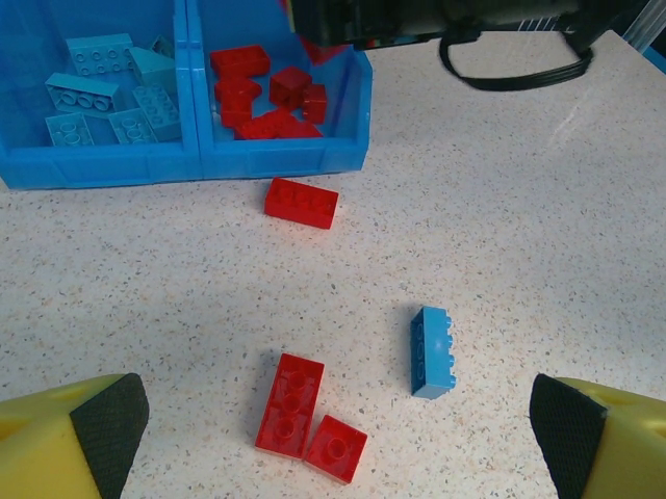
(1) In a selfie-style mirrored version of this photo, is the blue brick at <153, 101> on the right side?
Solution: Yes
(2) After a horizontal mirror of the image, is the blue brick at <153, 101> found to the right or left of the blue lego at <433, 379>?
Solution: Right
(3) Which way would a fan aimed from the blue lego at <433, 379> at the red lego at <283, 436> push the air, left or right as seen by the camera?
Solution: Left
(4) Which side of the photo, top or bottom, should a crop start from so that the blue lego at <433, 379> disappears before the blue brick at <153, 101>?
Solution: Bottom
